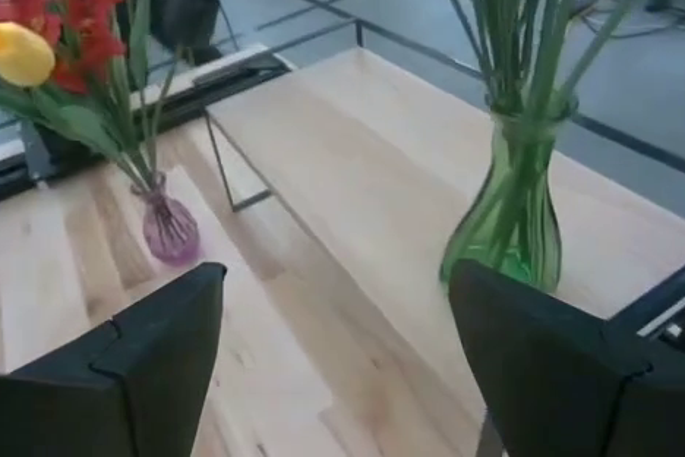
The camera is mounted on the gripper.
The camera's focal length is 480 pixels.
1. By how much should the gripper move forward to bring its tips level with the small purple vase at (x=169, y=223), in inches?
I'd say 14.6in.
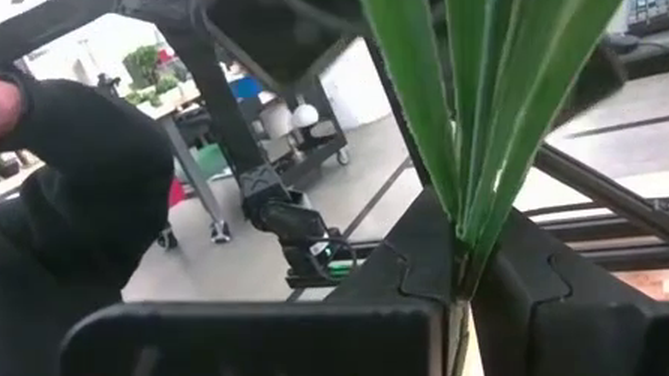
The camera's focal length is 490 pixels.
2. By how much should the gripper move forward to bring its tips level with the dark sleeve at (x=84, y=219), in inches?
I'd say 10.8in.
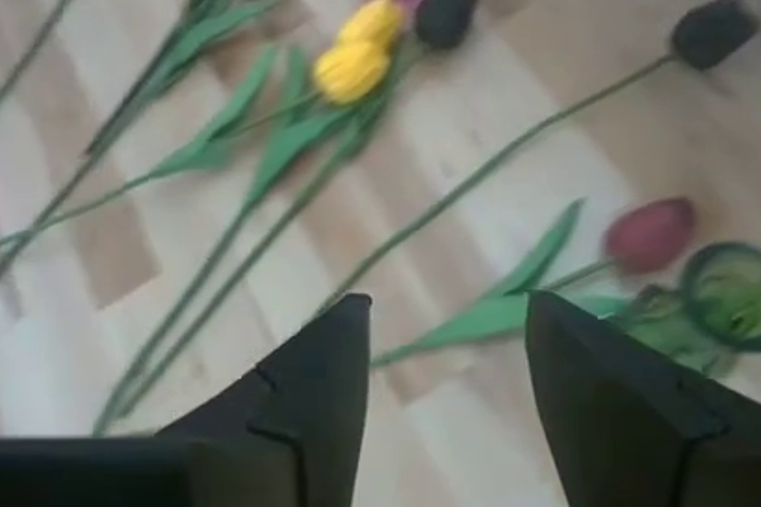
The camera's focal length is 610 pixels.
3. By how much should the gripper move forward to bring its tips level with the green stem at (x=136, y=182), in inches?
I'd say 10.8in.
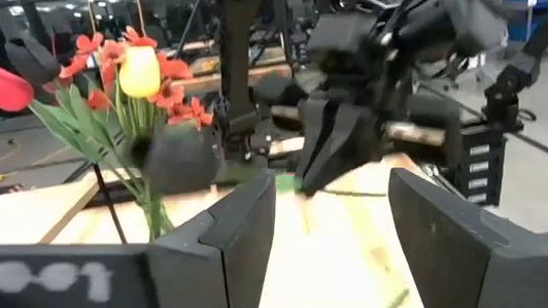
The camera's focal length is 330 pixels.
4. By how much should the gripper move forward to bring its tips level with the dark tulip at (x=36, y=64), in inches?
I'd say 8.6in.
